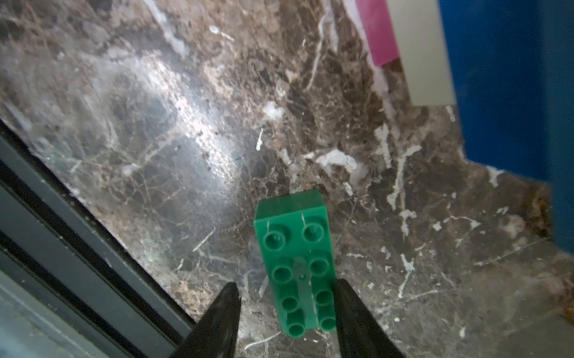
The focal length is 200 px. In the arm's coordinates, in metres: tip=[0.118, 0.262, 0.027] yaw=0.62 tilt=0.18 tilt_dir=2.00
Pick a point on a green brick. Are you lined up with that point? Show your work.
Green brick: pixel (291, 220)
Going straight down, the gripper lands at: (287, 293)
Offset right in the image ≈ 0.003 m
Offset up in the image ≈ 0.036 m
Image right, in the arm's axes = (cos(yaw), sin(yaw)) = (cos(0.62), sin(0.62)) = (0.814, 0.581)
Image up, in the arm's axes = (-sin(yaw), cos(yaw)) = (-0.581, 0.814)
Move = offset right · image right + offset up · image up = 0.003 · (0.814, 0.581) + 0.036 · (-0.581, 0.814) = (-0.018, 0.031) m
Target = tip + move = (0.118, 0.262) + (-0.018, 0.031) = (0.100, 0.293) m
Length of the move = √((-0.018)² + 0.031²) = 0.036 m
Lined up (within 0.02 m)? 0.036 ≥ 0.02, so no
